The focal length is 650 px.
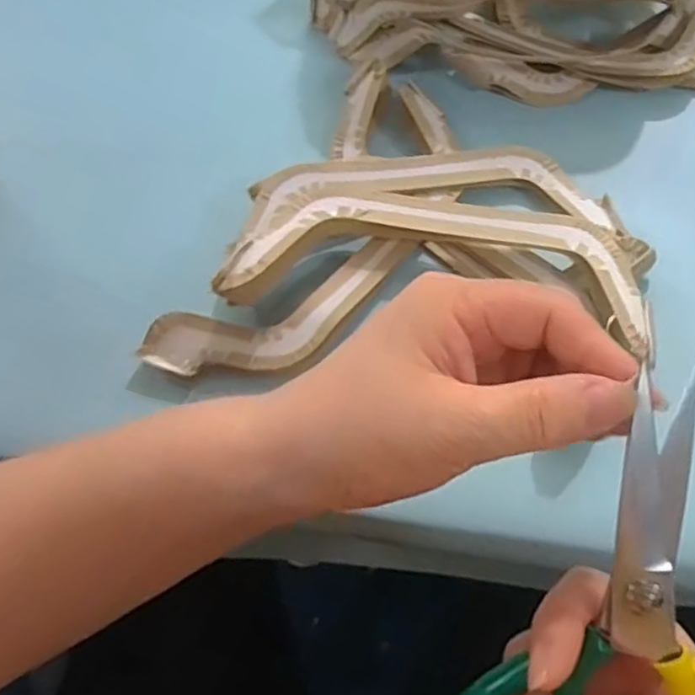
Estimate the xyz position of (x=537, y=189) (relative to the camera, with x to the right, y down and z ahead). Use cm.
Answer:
(12.7, -10.4, 41.0)

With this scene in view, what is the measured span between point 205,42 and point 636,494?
776mm

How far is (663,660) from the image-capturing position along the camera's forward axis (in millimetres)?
212

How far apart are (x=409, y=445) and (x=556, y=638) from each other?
0.266ft

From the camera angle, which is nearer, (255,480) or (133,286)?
(255,480)

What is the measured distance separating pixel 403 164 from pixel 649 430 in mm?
282

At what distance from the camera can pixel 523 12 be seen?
0.469 m

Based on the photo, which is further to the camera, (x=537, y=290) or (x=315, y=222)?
(x=315, y=222)

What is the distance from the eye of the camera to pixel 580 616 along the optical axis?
0.216 meters

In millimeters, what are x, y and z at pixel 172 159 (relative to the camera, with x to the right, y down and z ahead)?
(-232, -257, 895)

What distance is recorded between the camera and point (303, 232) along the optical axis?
0.384 m

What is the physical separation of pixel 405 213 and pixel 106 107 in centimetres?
55.4

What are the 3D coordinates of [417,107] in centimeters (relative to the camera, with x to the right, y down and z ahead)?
(5.0, -16.9, 43.8)

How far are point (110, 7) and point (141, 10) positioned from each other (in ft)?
0.130

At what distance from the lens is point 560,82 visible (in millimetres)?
446

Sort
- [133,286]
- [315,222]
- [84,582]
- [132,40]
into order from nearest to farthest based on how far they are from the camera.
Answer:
[84,582] < [315,222] < [132,40] < [133,286]

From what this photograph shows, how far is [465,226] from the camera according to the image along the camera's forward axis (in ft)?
1.254

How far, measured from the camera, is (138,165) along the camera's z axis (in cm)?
86.6

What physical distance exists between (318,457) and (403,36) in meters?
0.376

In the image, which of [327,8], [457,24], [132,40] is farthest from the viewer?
[132,40]

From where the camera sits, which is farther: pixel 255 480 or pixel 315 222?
pixel 315 222

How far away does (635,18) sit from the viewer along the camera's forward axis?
46.6 cm

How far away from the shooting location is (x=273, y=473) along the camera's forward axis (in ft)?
0.680
